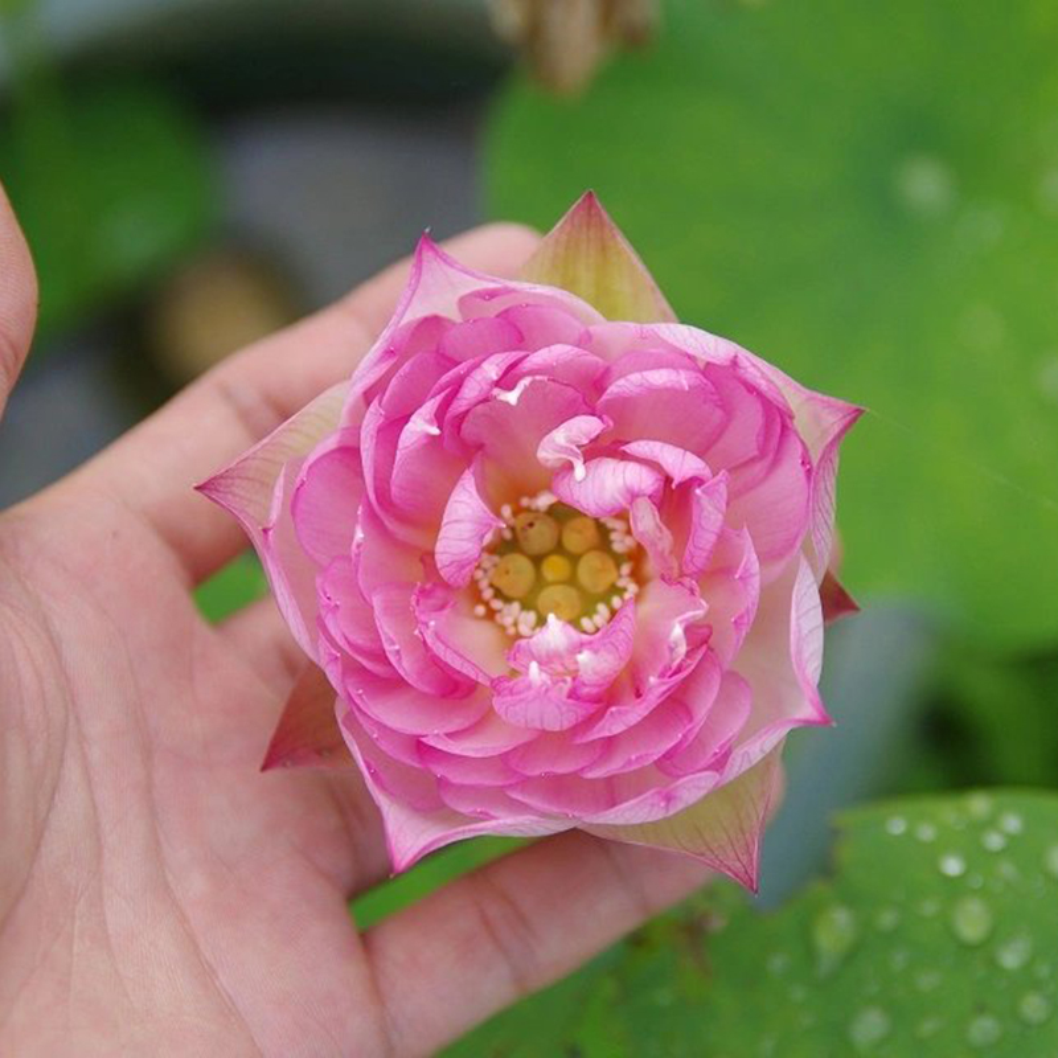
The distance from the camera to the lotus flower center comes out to 30.8 centimetres.
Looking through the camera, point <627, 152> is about 38.4 centimetres away.
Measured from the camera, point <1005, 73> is 36.5 centimetres away.
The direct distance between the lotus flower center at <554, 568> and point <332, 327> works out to 6.6 centimetres.
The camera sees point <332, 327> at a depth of 34.9 centimetres.
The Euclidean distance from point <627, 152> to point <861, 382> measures 6.0 centimetres.
